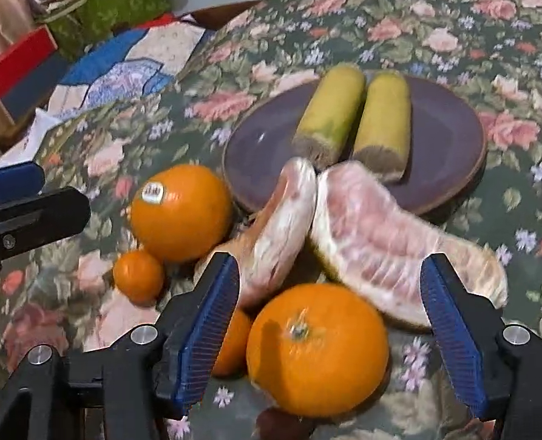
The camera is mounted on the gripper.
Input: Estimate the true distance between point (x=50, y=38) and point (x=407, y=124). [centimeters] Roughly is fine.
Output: 115 cm.
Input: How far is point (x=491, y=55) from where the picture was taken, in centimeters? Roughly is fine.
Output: 32 cm.
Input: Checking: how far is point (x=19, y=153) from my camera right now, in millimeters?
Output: 720 mm.
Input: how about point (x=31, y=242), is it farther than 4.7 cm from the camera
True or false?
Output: True.
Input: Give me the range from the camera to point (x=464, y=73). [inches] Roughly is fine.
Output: 12 in.
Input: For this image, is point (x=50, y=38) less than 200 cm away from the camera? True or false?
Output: True.
